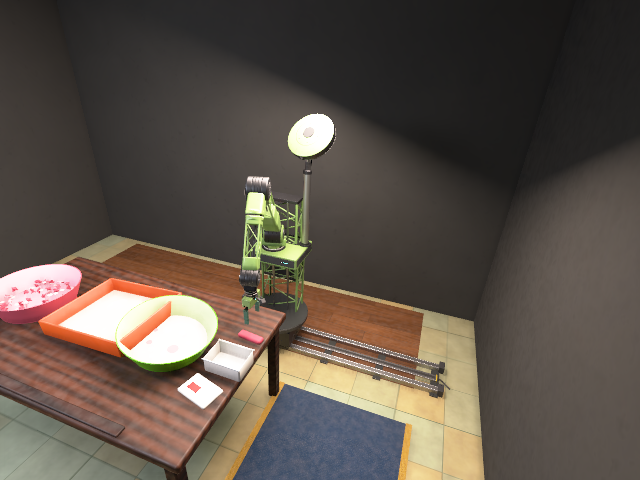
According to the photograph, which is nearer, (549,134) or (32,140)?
(549,134)

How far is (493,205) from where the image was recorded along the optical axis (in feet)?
9.145

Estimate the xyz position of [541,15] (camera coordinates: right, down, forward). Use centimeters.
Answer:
(140.1, -142.0, 222.0)

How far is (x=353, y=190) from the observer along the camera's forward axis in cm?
312.6

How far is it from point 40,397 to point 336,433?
1575 millimetres

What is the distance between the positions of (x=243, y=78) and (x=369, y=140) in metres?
1.222

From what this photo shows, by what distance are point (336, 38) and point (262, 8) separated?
2.124ft

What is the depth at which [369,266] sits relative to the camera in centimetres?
339.5

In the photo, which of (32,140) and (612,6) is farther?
(32,140)

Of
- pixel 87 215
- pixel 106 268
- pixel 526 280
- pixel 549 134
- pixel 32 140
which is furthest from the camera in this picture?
pixel 87 215

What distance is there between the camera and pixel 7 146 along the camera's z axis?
3.177 m

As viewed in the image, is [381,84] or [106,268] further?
[381,84]

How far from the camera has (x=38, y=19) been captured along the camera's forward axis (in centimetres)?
321.5

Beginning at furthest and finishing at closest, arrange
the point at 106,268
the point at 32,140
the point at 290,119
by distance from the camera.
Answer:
the point at 32,140 → the point at 290,119 → the point at 106,268

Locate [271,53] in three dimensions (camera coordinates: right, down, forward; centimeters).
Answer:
(-39.6, -152.4, 286.8)

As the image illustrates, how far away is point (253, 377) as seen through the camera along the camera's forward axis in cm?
257.1

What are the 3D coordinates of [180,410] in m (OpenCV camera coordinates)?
(-0.608, 0.743, 1.530)

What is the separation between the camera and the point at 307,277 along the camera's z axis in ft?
12.141

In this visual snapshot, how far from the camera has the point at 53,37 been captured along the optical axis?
3361mm

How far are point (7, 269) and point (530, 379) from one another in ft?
14.310

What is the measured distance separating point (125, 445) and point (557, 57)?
318.2 cm

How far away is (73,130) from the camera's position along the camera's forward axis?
146.27 inches

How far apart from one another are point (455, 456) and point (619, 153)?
185.5 cm
